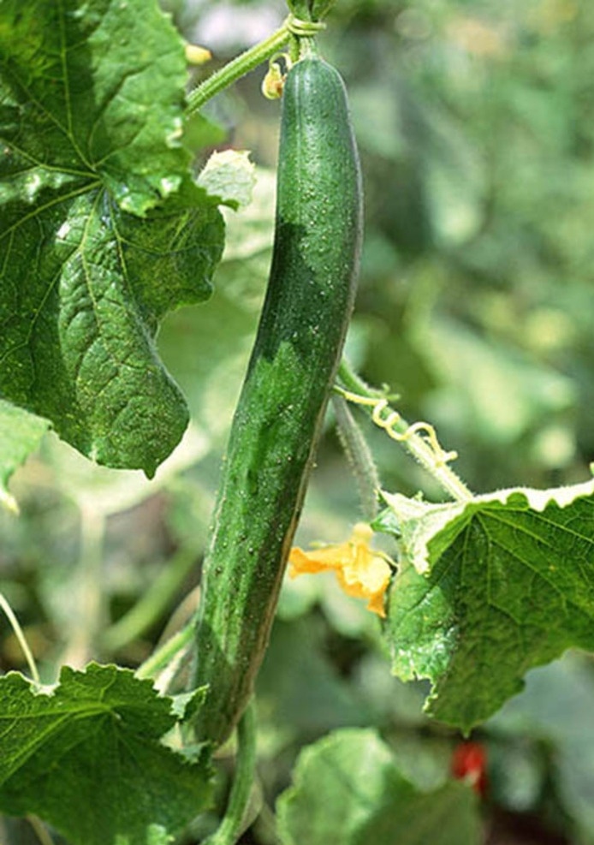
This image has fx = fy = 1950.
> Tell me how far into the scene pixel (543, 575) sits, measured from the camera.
~707 millimetres
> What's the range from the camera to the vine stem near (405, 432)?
~695 millimetres
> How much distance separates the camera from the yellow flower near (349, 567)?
~720 millimetres
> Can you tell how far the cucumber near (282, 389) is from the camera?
~663 millimetres
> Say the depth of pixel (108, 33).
~603 millimetres
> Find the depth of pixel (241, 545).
~680 millimetres
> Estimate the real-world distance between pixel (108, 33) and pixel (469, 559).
~226 millimetres
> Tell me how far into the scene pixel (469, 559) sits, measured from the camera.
~694 millimetres
